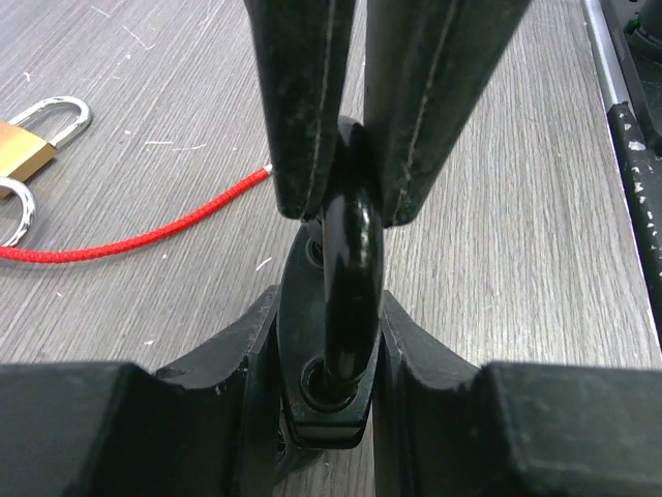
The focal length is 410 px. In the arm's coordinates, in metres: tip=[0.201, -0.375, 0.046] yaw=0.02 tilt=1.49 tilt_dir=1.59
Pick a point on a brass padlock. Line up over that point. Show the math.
Brass padlock: pixel (26, 152)
Spot straight below the gripper: (325, 296)
Offset right in the picture ≈ -0.172 m
Offset up in the picture ≈ 0.102 m
Picture right, in the arm's axes = (cos(yaw), sin(yaw)) = (cos(0.02), sin(0.02)) = (1.000, 0.020)
Picture up, in the arm's axes = (-sin(yaw), cos(yaw)) = (-0.020, 1.000)
Move = offset right * picture right + offset up * picture up = -0.172 * (1.000, 0.020) + 0.102 * (-0.020, 1.000) = (-0.174, 0.099) m
Goal = tip + move = (0.201, -0.375) + (-0.174, 0.099) = (0.027, -0.276) m
Length of the move = sqrt((-0.174)^2 + 0.099^2) = 0.200 m
Lined up before the move (within 0.02 m)? 0.200 >= 0.02, so no
